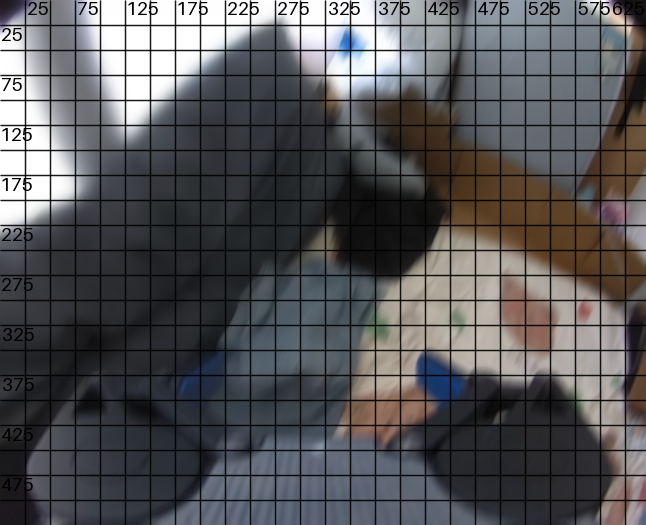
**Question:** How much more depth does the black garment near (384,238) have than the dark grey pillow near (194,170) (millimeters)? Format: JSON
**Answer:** {"estimate_mm": 261}

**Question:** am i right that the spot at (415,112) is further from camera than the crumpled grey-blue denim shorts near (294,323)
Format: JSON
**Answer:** {"estimate": true}

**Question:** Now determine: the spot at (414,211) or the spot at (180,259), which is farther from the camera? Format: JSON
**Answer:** {"estimate": "spot at (414,211)"}

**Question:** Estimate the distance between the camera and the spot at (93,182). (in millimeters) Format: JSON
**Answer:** {"estimate_mm": 310}

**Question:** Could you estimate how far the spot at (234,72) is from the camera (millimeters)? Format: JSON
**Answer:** {"estimate_mm": 401}

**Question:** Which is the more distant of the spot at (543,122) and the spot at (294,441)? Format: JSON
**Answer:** {"estimate": "spot at (543,122)"}

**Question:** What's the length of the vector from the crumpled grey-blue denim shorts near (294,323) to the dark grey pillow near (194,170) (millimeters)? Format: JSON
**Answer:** {"estimate_mm": 296}

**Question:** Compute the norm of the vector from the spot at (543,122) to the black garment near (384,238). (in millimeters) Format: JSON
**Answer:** {"estimate_mm": 571}

